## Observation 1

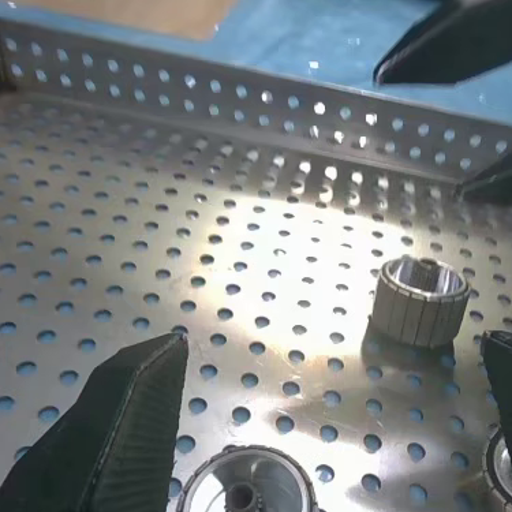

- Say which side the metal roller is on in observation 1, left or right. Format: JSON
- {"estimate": "right"}
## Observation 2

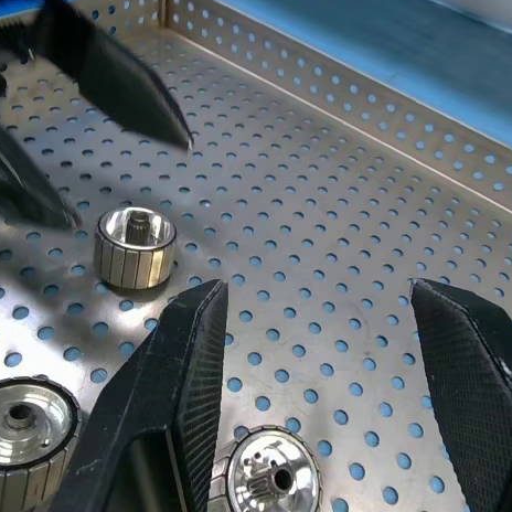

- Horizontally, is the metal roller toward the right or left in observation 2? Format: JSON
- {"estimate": "left"}
